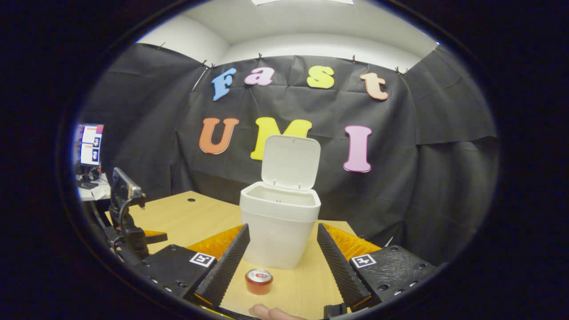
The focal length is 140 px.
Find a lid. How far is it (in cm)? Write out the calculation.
Position in the image: (291, 156)
Endpoints: (262, 158), (318, 166)
Span in the image = √((318 − 262)² + (166 − 158)²) = 57 px
Actual span ≈ 19.6 cm
Depth = focal length × actual span / span in the image = 140 × 19.6 / 57 = 48.1 cm
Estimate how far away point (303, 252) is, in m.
0.473
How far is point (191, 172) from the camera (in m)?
0.918
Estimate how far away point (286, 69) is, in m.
0.868
